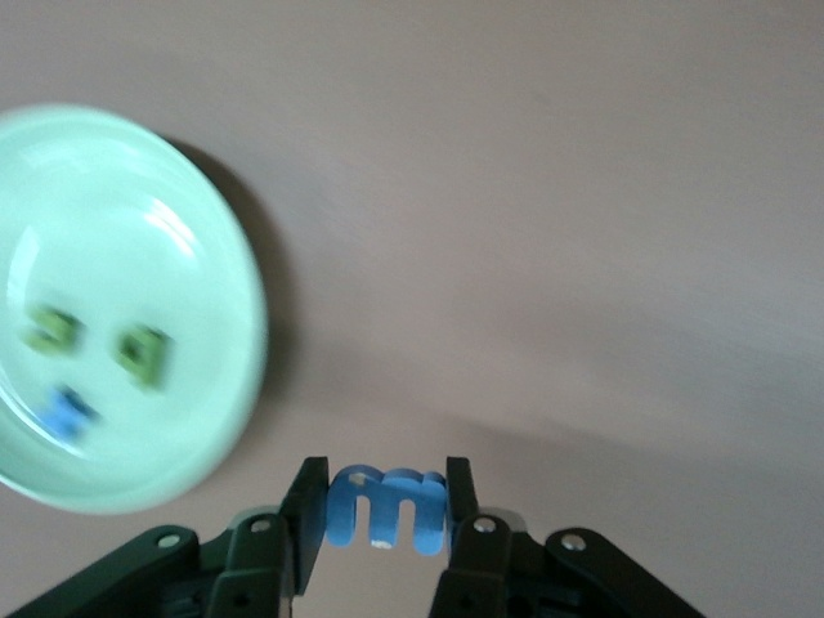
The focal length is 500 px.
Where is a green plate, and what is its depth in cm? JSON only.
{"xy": [133, 308], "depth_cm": 26.6}
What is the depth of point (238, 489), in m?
0.270
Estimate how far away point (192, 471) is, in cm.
24.6
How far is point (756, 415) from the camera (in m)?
0.231
